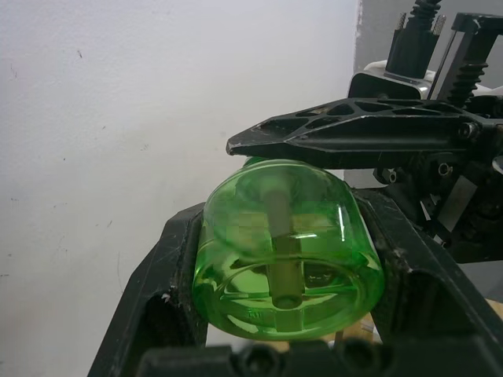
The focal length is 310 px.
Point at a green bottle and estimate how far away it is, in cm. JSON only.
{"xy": [288, 270], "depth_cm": 6.8}
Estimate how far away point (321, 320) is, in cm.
7.7
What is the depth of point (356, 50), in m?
0.710
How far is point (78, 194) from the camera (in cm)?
28.2
